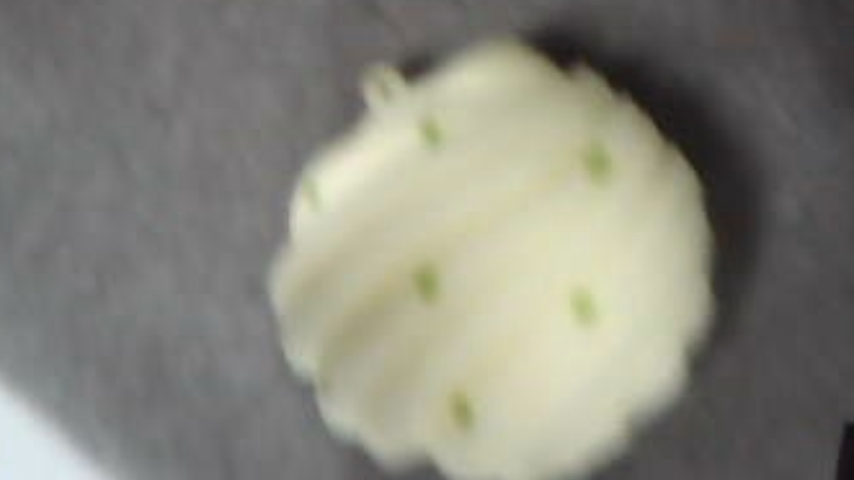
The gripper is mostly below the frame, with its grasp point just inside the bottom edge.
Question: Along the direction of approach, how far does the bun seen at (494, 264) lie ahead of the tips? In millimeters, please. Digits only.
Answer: 27

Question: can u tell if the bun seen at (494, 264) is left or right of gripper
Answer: right

